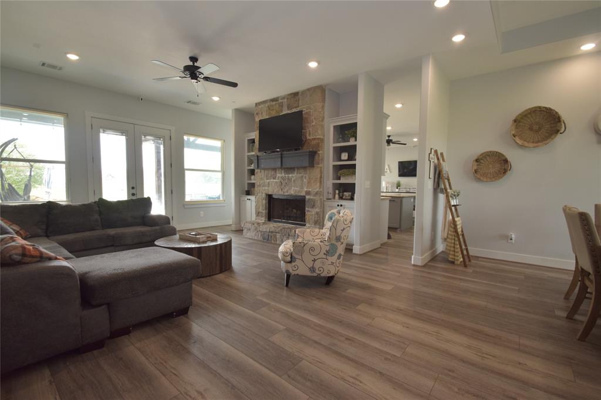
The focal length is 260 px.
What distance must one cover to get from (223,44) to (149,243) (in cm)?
308

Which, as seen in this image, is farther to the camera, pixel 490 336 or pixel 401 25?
pixel 401 25

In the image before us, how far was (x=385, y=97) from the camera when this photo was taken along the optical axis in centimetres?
558

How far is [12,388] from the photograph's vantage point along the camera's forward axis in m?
1.43

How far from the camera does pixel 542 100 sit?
3.82m

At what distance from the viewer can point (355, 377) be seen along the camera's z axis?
158cm

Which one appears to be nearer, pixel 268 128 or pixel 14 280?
pixel 14 280

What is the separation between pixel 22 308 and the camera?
1.47 metres

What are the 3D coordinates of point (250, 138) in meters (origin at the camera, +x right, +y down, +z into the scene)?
(-1.26, -1.57, 6.57)

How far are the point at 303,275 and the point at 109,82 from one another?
5.07 m

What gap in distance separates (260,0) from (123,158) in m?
4.64

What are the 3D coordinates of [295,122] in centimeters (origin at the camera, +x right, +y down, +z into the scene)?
(-10, -153, 513)

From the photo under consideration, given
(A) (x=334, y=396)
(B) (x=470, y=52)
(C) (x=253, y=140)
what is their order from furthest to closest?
(C) (x=253, y=140), (B) (x=470, y=52), (A) (x=334, y=396)

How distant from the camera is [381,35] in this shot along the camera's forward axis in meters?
3.11

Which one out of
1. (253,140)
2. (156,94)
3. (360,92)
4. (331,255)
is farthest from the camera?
(253,140)

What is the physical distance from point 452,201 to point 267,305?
3309 mm

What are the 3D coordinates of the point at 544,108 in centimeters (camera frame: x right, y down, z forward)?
(354, -133, 376)

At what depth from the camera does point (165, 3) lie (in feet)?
8.51

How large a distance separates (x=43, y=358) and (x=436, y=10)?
424 cm

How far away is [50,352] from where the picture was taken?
5.20 feet

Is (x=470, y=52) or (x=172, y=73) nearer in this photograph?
(x=470, y=52)

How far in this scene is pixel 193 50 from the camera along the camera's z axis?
11.7ft

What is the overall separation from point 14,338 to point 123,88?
5080 millimetres
